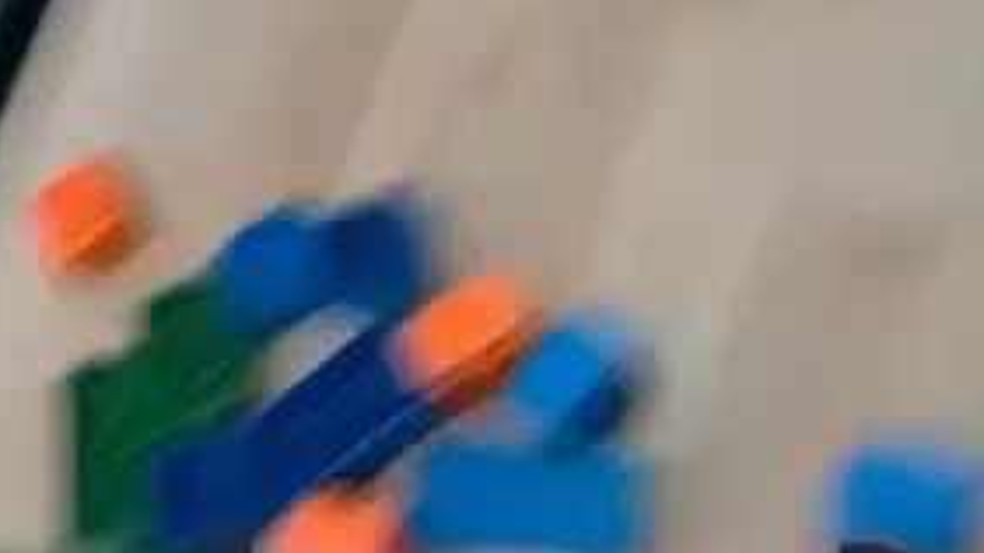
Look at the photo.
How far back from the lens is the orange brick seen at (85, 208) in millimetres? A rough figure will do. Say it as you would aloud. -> Three hundred ninety-eight millimetres
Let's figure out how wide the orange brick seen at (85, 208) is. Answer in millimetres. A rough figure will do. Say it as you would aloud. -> Thirty-seven millimetres
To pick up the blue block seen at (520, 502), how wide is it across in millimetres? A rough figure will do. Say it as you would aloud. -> Twenty-seven millimetres
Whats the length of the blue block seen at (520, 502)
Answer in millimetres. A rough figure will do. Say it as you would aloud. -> Sixty-seven millimetres
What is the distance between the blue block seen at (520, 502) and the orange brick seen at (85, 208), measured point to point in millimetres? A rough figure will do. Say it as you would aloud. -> One hundred ninety-five millimetres
